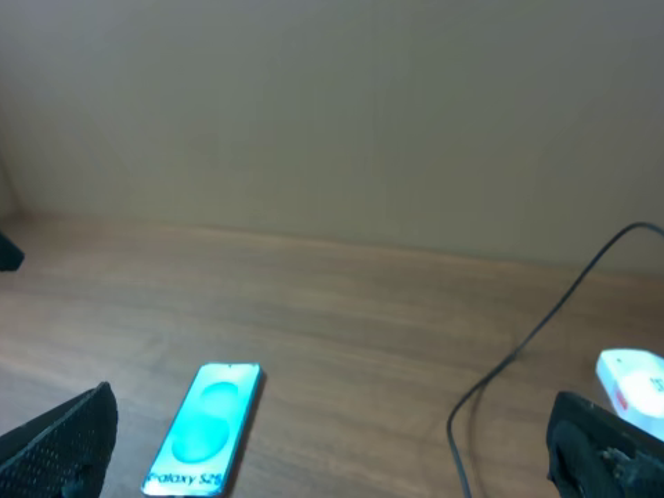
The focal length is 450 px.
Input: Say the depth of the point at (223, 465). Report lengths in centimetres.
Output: It's roughly 36.4 cm from the lens.
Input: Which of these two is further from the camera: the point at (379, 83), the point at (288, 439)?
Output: The point at (379, 83), it's more distant.
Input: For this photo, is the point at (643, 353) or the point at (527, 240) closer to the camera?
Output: The point at (643, 353) is nearer.
